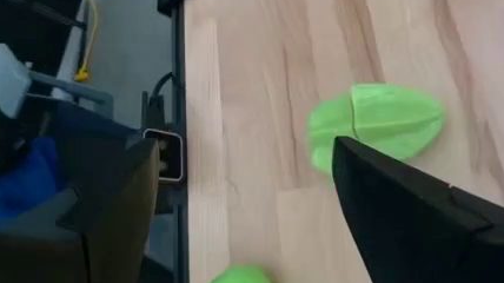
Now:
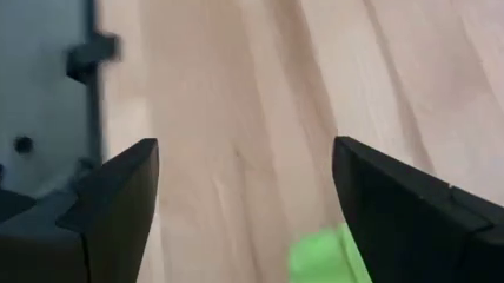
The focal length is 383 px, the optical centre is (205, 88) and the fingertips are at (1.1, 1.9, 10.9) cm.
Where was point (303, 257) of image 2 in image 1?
[321, 117]
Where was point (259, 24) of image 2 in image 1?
out of view
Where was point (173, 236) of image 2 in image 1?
[231, 126]
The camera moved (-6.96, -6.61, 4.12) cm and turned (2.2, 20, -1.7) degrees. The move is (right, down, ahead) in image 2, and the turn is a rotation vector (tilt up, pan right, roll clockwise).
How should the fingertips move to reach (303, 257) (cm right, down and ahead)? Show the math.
Same point in image 1: (321, 117)
Lens distortion: small
With the camera's turn undone = (321, 117) rotated by (-2.2, -20, 1.7) degrees = (183, 132)
Parallax in y = 132 - 257 = -125 px
Pixels from centre = 132 - 88 = 44 px
Depth = (focal length × move down - pixels from centre × move ahead) / parallax = (383 × (-6.61) - 44 × 4.12) / (-125) = (-2531.63 - 181.28) / (-125) = -2712.91 / (-125) = 21.7 cm
Right of the camera = (x - centre x) × depth / focal length = (303 - 205) × 21.7 / 383 = 5.6 cm
Down from the camera = (y - centre y) × depth / focal length = (257 - 88) × 21.7 / 383 = 9.6 cm
From the fingertips = (right, down, depth) - fingertips = (5.6, 9.6, 21.7) - (1.1, 1.9, 10.9) = (4.5, 7.7, 10.8) cm
Between the fingers? no
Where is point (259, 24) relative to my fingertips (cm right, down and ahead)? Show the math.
Same point in image 1: out of view, so can't triangulate
Depth ≈ 30.4 cm
Right of the camera = (x - centre x) × depth / focal length = (259 - 205) × 30.4 / 383 = 4.3 cm
Down from the camera = (y - centre y) × depth / focal length = (24 - 88) × 30.4 / 383 = -5.1 cm
From the fingertips = (right, down, depth) - fingertips = (4.3, -5.1, 30.4) - (1.1, 1.9, 10.9) = (3.2, -7.0, 19.5) cm
Between the fingers? no
